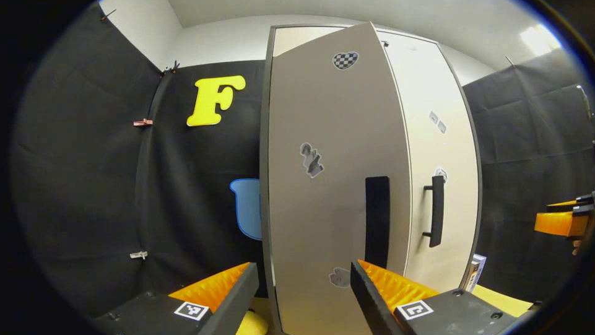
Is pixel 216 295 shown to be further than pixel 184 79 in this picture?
No

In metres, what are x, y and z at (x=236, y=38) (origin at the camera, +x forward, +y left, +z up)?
(1.037, 0.427, 0.999)

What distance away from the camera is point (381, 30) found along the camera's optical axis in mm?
402

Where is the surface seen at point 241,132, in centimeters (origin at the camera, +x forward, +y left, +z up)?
(93.6, 27.8, 19.4)

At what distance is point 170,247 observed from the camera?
0.774m

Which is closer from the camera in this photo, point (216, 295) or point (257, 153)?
point (216, 295)

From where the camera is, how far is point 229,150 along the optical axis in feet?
3.015

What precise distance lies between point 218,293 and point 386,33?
66.6 centimetres

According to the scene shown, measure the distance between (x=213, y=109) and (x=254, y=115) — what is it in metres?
0.225

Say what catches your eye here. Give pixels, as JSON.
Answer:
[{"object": "dark vertical strip", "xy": [377, 220]}]

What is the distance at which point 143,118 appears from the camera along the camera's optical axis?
2.531ft

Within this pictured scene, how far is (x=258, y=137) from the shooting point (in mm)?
940

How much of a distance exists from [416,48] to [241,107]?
844 mm

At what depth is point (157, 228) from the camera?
2.505 feet

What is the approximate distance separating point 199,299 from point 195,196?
2.959 feet

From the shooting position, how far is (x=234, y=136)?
3.051 ft

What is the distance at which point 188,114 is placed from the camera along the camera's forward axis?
35.40 inches

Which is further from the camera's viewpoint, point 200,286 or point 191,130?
point 191,130
